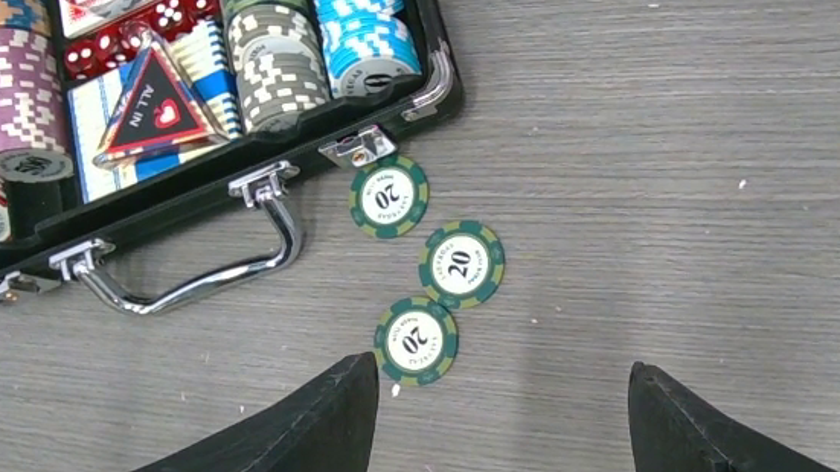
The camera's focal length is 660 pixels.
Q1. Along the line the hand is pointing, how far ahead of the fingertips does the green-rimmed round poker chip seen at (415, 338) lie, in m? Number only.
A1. 0.094

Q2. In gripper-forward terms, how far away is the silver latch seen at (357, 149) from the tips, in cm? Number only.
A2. 15.1

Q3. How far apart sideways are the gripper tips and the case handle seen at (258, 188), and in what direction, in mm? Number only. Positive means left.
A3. 110

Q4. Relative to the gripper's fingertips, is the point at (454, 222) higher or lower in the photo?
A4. higher

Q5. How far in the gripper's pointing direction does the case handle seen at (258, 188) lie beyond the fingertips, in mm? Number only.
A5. 143

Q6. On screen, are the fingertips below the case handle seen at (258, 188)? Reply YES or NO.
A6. YES

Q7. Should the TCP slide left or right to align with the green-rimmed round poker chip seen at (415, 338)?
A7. left

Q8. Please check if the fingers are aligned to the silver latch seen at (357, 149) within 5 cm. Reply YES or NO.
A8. NO

